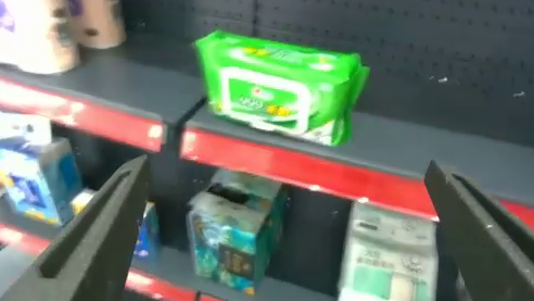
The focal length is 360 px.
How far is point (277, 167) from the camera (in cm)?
44.1
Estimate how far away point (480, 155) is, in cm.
46.1
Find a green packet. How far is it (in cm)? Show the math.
Pixel: (284, 88)
Endpoints: (205, 76), (355, 102)
Size in the image = √((355 - 205)² + (102 - 76)²) = 152 px
Actual size ≈ 18.5 cm
Depth = focal length × actual size / size in the image = 360 × 18.5 / 152 = 43.8 cm
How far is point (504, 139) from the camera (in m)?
0.501
